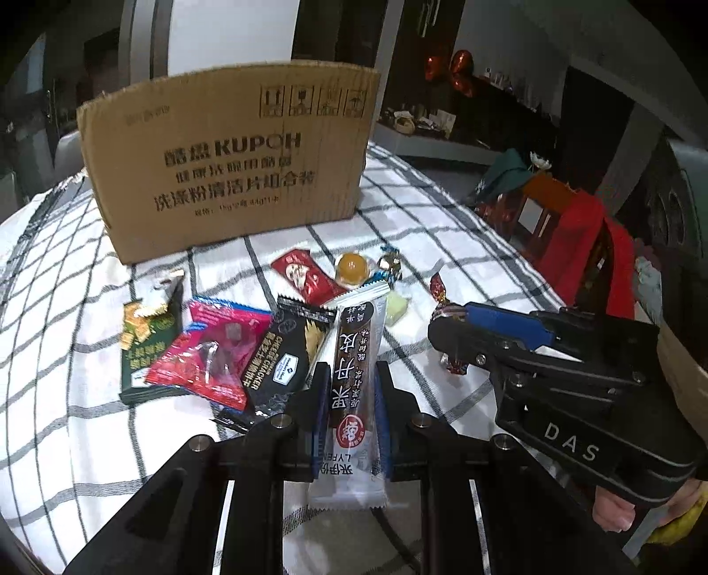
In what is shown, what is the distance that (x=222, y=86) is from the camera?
0.119m

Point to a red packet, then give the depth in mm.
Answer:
(305, 274), 186 mm

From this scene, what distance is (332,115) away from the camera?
170 mm

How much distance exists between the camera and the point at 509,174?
1.347 feet

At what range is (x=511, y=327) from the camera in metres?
0.131

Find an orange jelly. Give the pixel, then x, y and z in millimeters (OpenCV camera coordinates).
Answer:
(351,267), at (1, -25, 205)

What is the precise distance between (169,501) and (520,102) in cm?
388.8

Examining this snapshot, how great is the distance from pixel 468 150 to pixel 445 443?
117.83 inches

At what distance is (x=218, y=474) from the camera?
61mm

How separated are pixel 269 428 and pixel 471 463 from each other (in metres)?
0.061

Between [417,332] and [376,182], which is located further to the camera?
[376,182]

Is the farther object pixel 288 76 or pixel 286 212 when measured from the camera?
pixel 286 212

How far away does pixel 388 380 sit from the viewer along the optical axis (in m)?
0.103

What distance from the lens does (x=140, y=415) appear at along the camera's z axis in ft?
0.379

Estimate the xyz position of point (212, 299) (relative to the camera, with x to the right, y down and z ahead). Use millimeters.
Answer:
(-93, -1, 166)

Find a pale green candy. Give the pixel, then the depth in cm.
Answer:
(397, 307), 19.9 cm

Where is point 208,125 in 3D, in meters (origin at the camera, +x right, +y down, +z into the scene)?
(-0.096, -0.118, 0.137)

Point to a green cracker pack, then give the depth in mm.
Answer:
(146,335), 139 mm

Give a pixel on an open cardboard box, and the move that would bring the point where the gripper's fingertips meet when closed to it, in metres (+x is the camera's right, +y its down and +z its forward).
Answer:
[229,173], offset (-0.090, -0.131, 0.043)

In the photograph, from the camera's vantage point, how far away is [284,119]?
159mm

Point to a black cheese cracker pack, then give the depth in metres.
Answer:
(288,354), 0.153 metres

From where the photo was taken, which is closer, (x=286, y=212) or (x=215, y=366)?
(x=215, y=366)

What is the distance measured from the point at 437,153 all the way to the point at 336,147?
250.4cm
